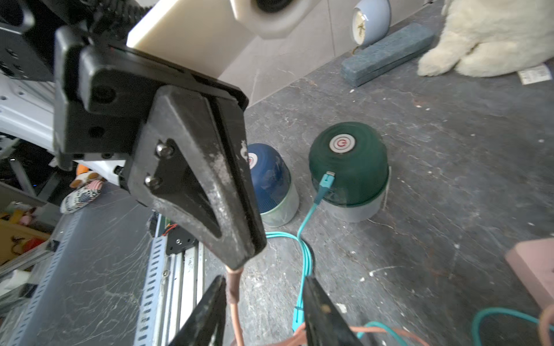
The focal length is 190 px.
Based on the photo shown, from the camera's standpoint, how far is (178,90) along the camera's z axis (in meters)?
0.089

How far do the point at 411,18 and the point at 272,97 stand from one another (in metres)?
0.379

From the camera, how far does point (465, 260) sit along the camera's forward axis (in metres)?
0.206

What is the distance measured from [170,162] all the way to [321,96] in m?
0.431

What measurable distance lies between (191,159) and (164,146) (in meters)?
0.015

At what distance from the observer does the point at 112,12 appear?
0.117 m

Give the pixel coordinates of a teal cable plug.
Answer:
[325,180]

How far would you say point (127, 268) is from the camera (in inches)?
15.90

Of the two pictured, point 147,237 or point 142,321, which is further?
point 147,237

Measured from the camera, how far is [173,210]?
99 millimetres

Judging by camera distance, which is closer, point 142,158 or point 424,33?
point 142,158

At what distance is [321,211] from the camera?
30.1cm

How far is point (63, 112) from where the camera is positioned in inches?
3.02

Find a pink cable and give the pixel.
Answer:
(235,288)

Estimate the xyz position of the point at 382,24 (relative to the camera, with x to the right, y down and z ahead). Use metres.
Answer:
(0.243, -0.293, 0.406)

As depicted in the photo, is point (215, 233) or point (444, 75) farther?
point (444, 75)

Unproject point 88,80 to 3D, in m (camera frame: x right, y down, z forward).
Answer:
(-0.064, -0.032, 0.070)

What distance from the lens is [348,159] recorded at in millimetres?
198

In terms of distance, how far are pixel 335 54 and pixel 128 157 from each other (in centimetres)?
63.5
